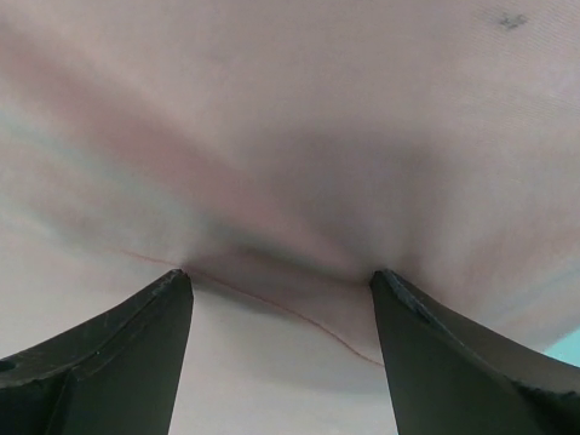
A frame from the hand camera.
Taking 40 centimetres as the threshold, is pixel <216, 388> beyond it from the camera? no
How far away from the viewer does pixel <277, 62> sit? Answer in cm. 11.7
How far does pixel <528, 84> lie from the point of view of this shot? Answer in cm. 11.5
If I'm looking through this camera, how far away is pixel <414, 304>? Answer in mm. 113
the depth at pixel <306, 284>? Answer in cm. 15.1
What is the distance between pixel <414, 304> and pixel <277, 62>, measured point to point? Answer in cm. 6.7
